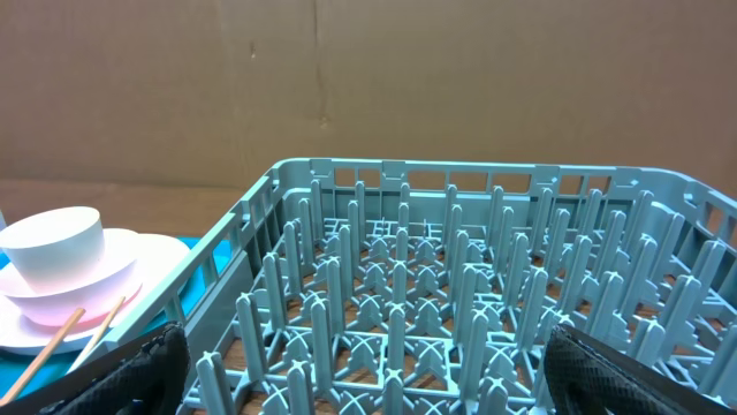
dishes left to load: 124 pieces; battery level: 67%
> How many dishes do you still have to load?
124 pieces
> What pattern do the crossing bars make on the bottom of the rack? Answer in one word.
Grid
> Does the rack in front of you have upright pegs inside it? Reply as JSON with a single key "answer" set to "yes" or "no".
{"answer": "yes"}
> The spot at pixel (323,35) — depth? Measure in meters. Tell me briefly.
The camera is separated from the spot at pixel (323,35) by 0.543 metres.
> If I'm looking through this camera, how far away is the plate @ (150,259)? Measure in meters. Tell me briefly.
The depth of the plate @ (150,259) is 0.419 metres.
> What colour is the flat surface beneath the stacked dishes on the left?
Bright blue
